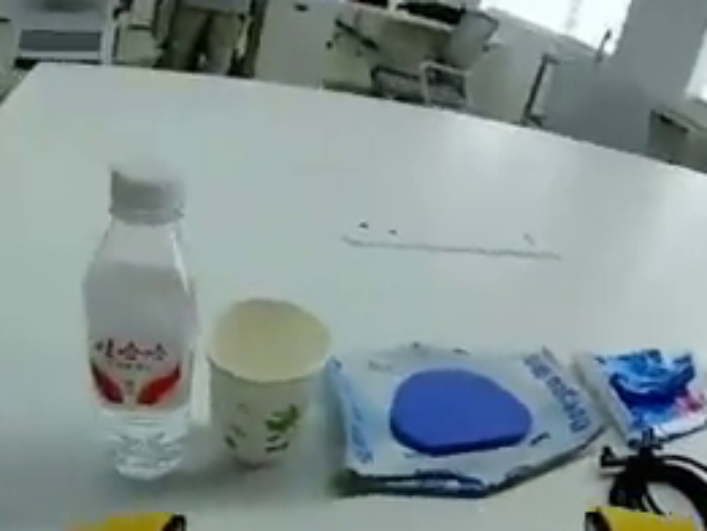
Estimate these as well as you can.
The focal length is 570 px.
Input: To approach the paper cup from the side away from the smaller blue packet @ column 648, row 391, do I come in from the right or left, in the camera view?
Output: left
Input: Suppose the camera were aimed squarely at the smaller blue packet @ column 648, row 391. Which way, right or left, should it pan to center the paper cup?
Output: left
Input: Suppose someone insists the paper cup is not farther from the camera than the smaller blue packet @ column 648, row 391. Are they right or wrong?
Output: right
